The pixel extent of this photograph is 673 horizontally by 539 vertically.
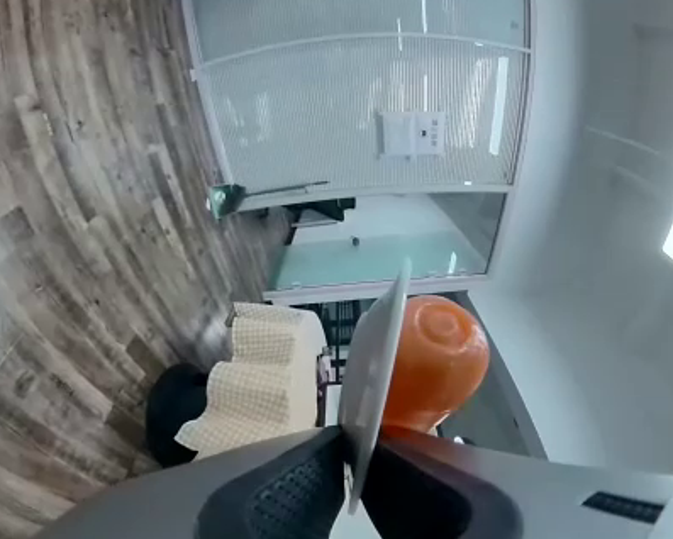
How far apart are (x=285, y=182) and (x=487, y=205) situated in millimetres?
1790

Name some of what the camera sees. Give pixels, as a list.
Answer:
- carrot [429, 361]
- plate [372, 350]

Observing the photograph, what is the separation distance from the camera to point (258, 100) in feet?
4.97

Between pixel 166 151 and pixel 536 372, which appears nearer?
pixel 166 151

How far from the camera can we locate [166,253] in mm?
1147

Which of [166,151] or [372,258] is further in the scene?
[372,258]

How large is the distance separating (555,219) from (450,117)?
4.391ft

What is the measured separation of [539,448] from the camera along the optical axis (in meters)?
1.04

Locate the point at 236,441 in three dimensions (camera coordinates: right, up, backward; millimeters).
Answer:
(-264, -434, -549)

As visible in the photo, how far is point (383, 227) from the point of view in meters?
3.20

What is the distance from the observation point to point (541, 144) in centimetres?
154.0

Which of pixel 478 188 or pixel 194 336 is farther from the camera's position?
pixel 478 188

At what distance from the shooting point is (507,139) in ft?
5.15

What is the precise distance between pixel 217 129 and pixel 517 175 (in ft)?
7.20

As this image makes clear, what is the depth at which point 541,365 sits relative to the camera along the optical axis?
59.00 inches

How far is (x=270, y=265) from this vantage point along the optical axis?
8.793 feet

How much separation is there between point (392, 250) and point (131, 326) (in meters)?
2.38

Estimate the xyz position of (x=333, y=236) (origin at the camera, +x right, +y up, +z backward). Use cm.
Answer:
(-4.4, 41.3, -318.8)
